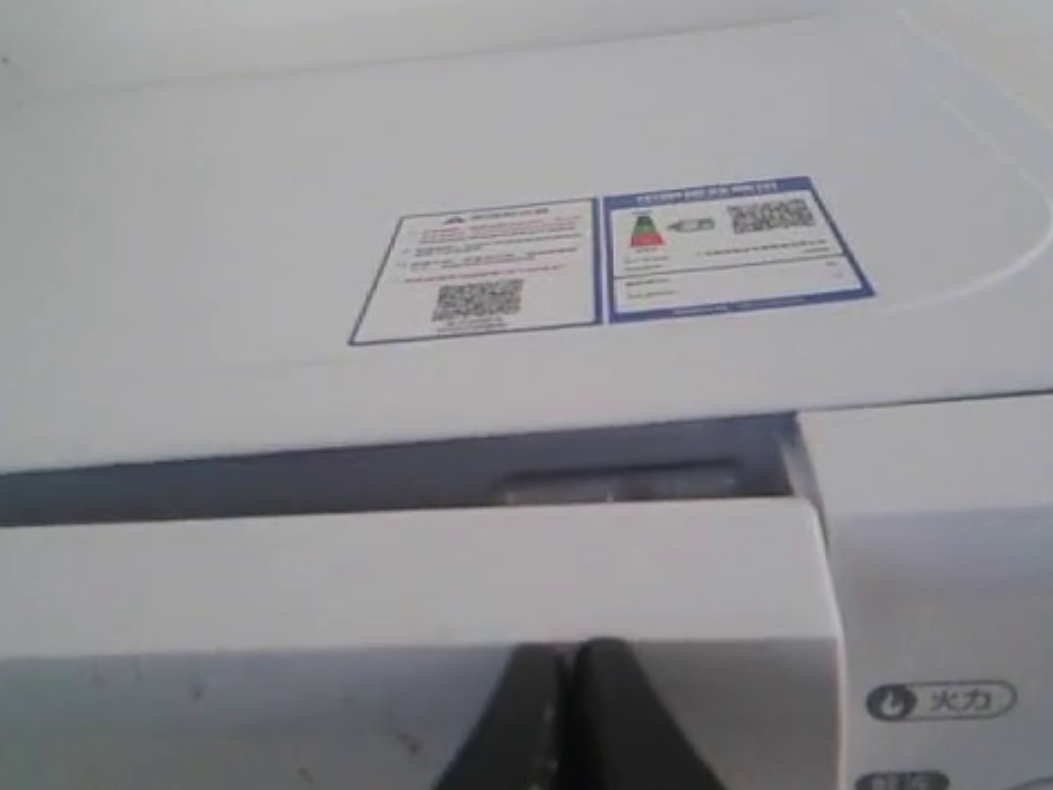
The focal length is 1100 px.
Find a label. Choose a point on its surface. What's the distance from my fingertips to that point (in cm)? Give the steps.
Where the fingertips would meet: pixel (568, 720), depth ~ 12.0 cm
Label: pixel (496, 268), depth ~ 21.5 cm
Forward = object depth - fingertip depth = 21.5 - 12.0 = 9.5 cm
Right of the fingertips ~ -1.4 cm
Down from the fingertips ~ -6.3 cm
Total distance = sqrt(forward**2 + right**2 + down**2) = sqrt(9.5**2 + (-1.4)**2 + (-6.3)**2) = 11.5 cm
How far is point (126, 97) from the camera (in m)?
0.391
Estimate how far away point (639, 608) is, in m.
0.121
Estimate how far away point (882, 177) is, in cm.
23.3
